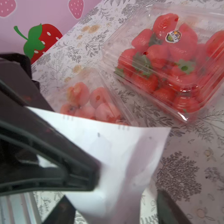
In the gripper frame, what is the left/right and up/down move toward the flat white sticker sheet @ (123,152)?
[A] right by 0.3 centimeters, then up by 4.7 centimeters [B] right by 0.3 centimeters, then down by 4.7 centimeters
A
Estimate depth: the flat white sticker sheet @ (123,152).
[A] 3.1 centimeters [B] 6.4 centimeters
B
